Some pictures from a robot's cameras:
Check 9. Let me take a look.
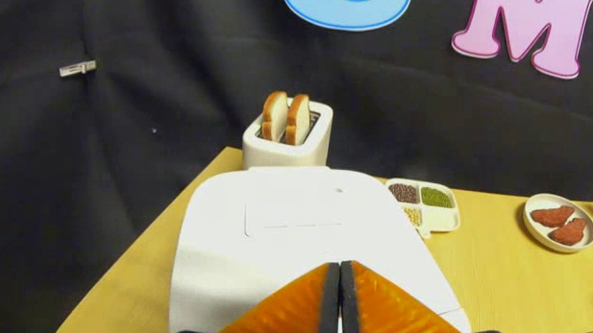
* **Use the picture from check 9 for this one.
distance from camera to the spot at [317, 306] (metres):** 0.118
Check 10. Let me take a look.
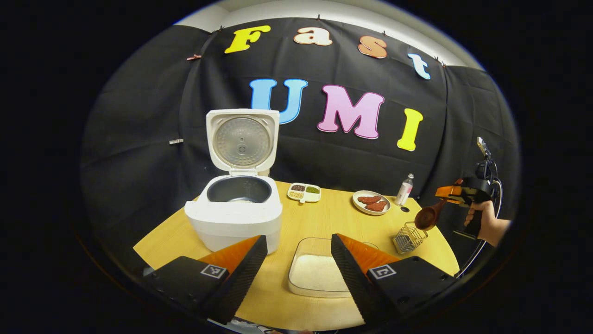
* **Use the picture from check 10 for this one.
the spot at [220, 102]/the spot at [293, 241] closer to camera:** spot at [293, 241]
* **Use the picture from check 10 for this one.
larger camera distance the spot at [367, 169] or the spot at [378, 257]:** spot at [367, 169]
